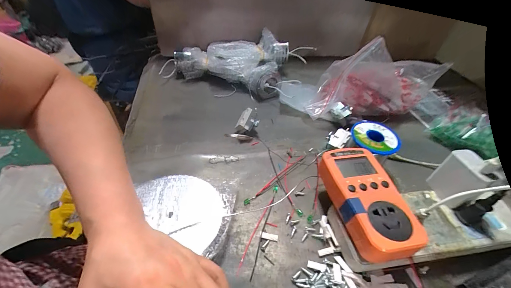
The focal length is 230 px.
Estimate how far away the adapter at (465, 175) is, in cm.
27.7
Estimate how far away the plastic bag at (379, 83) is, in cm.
43.4
